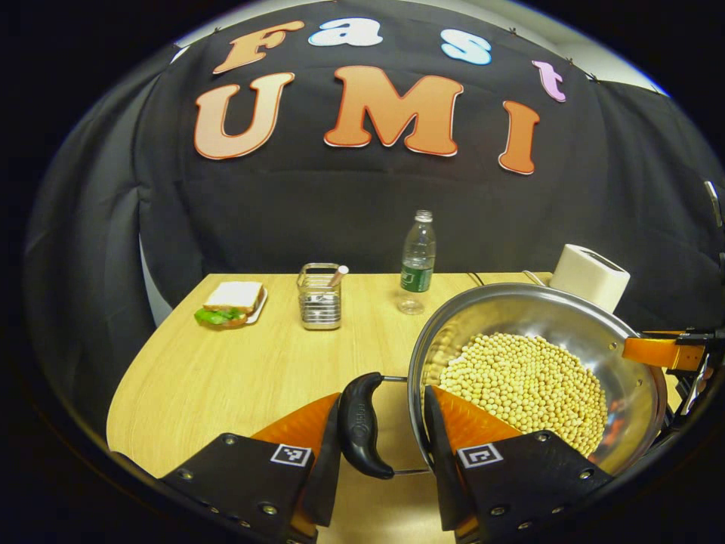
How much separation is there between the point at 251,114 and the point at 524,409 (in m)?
0.883

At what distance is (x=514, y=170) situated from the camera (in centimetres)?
60.9

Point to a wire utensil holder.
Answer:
(321, 296)

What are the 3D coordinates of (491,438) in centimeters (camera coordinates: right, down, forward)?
(4.9, 7.6, 6.4)

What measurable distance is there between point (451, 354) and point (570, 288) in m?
0.565

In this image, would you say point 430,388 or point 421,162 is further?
point 421,162

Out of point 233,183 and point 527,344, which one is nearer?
point 527,344

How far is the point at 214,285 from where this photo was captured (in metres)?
0.589

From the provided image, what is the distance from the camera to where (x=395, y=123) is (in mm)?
548

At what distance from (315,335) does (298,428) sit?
1.175 feet

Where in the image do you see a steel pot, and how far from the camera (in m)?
[541,321], 0.220 m

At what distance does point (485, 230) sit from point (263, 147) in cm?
75.1

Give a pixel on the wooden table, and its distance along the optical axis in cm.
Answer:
(239, 370), 32.8 cm

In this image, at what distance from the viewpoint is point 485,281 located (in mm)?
648

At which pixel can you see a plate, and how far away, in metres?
[256, 313], 0.469 metres

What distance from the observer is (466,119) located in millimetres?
534

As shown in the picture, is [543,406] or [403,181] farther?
[403,181]

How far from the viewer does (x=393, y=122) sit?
1.794 feet

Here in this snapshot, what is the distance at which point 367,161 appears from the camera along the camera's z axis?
0.603 metres

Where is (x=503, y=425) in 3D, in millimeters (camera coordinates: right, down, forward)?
(60, 77, 71)

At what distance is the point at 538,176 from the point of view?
24.08 inches
